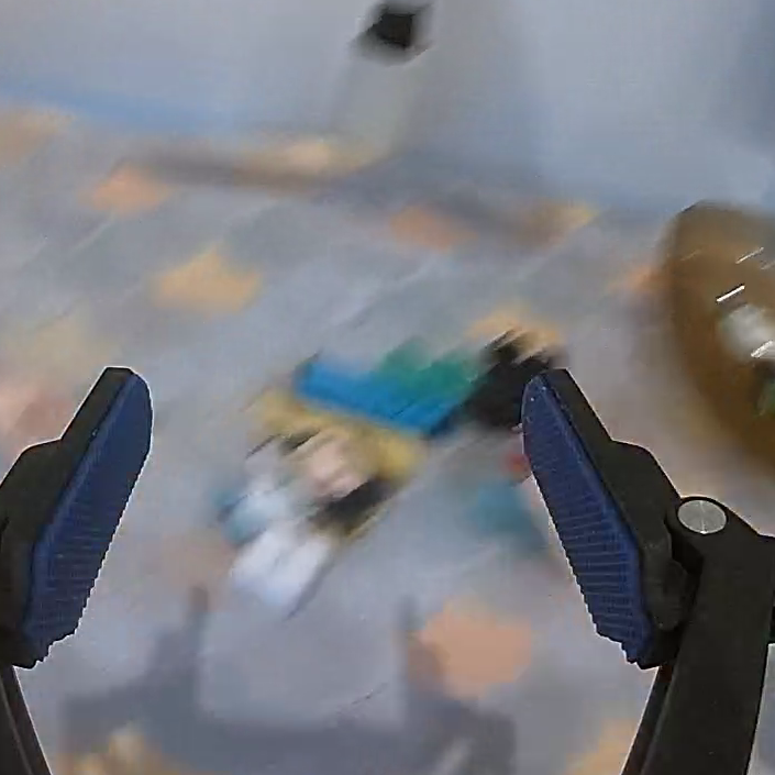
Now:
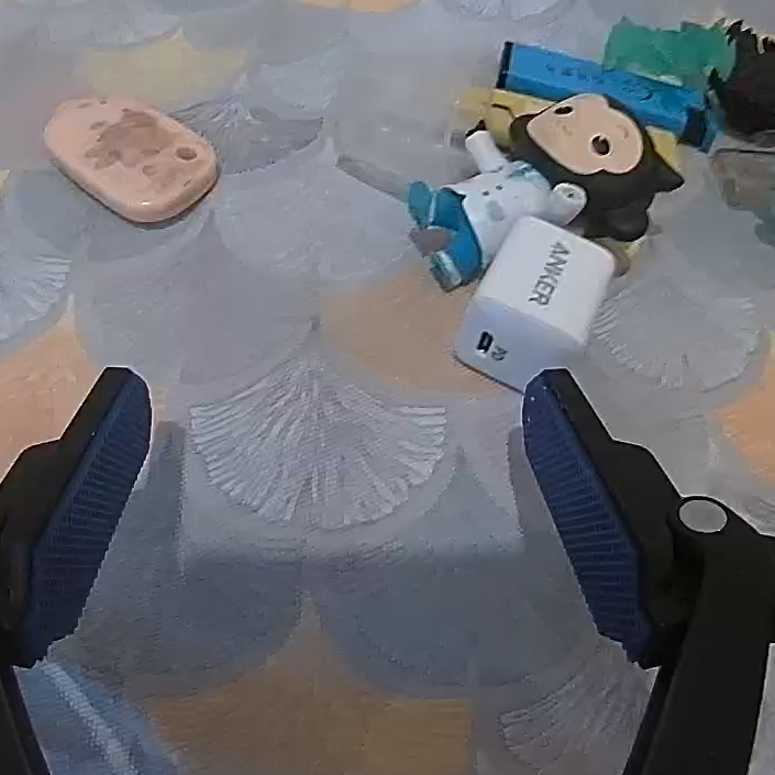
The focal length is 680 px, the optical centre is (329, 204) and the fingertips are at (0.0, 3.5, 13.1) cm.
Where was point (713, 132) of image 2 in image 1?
[458, 431]
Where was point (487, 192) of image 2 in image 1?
[257, 497]
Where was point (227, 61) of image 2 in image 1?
[110, 348]
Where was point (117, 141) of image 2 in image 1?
[31, 422]
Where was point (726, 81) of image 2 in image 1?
[478, 390]
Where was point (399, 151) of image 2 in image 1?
[216, 449]
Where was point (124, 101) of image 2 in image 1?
[37, 375]
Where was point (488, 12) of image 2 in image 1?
[311, 317]
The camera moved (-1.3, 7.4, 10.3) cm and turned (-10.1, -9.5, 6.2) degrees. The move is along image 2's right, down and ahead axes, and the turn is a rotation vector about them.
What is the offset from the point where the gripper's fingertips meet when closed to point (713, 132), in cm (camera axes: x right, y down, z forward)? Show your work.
In image 1: (458, 431)
Lens distortion: too large to triangulate
Depth by eye ≈ 20.9 cm
Right of the camera ≈ 13.4 cm
Down from the camera ≈ -2.5 cm
From the fingertips = (right, down, depth) − fingertips = (13.4, -2.5, 20.9) − (0.0, 3.5, 13.1) = (13.4, -6.0, 7.8) cm
Between the fingers? no
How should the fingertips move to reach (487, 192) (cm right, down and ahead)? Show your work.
In image 1: (257, 497)
Lens distortion: too large to triangulate
Depth by eye ≈ 16.4 cm
Right of the camera = (x − centre x) × depth ÷ focal length = (487 − 329) × 16.4 ÷ 680 = 3.8 cm
Down from the camera = (y − centre y) × depth ÷ focal length = (192 − 204) × 16.4 ÷ 680 = -0.3 cm
From the fingertips = (right, down, depth) − fingertips = (3.8, -0.3, 16.4) − (0.0, 3.5, 13.1) = (3.8, -3.8, 3.3) cm
Between the fingers? no
